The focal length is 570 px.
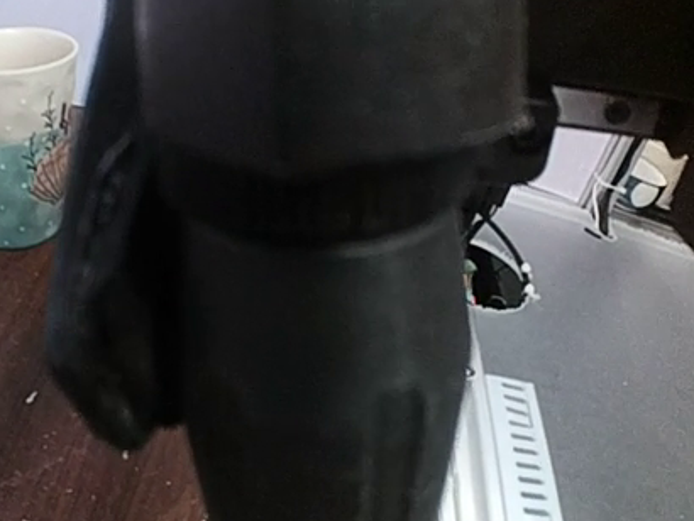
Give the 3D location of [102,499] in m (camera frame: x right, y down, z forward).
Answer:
(-0.118, 0.116, 0.242)

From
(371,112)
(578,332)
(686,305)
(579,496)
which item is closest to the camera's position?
(371,112)

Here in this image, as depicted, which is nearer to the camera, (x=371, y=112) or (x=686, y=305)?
(x=371, y=112)

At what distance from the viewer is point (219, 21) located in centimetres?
3.6

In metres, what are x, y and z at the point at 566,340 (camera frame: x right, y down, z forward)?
(0.180, 0.065, 0.441)

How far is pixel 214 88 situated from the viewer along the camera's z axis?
38 mm

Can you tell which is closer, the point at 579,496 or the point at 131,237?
the point at 131,237

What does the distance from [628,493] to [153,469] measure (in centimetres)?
29.6

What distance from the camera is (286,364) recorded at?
0.148 ft

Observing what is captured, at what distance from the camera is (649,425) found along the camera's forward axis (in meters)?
0.384

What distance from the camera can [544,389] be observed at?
387mm

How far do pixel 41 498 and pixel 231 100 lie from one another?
0.269 metres

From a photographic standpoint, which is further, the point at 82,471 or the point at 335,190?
the point at 82,471

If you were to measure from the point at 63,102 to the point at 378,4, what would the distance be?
0.350 meters

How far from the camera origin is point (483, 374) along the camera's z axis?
0.384 metres

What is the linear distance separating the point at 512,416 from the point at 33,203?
1.161 ft

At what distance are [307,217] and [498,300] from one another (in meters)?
0.437

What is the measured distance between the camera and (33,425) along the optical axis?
0.261m

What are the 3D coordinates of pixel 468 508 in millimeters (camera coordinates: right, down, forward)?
(69, 138, 293)

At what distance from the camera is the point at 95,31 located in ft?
1.864

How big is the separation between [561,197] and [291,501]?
0.670 metres

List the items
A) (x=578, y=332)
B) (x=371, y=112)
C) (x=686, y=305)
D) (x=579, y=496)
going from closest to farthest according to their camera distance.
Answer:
(x=371, y=112) → (x=579, y=496) → (x=578, y=332) → (x=686, y=305)

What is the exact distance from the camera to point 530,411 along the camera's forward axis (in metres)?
0.365
